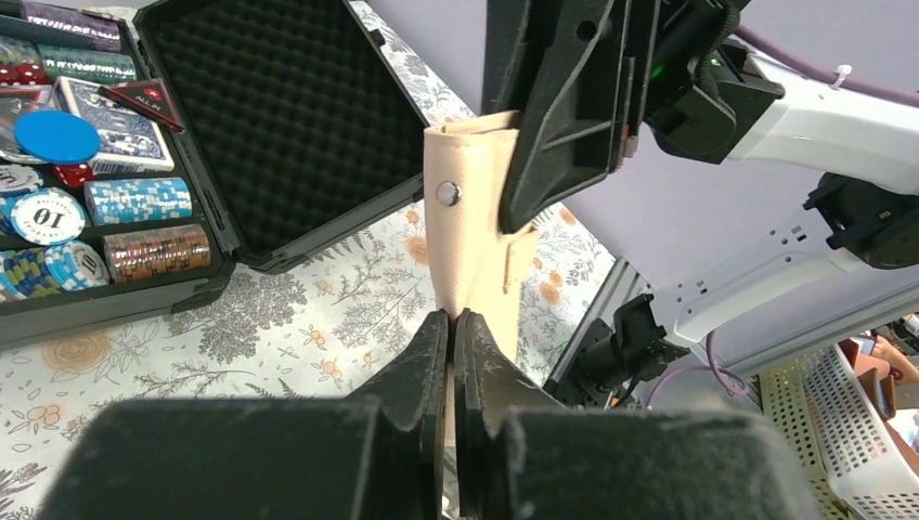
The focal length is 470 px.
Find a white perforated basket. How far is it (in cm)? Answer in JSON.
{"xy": [872, 477], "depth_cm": 63.9}
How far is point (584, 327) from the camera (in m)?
0.716
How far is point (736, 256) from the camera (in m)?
0.492
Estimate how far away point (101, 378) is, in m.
0.350
